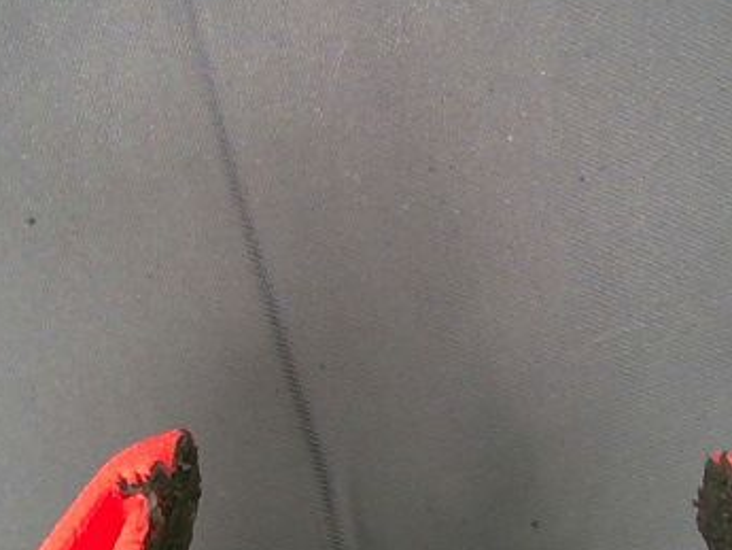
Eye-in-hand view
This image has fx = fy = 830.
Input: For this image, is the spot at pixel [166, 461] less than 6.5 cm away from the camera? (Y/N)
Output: N
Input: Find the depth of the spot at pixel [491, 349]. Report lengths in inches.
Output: 7.3
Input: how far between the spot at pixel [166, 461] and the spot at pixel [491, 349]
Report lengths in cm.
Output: 10.9
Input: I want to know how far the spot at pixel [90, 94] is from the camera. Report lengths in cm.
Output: 16.8
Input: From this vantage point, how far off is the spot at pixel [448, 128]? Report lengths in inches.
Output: 6.9
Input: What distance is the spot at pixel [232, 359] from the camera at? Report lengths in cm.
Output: 17.9
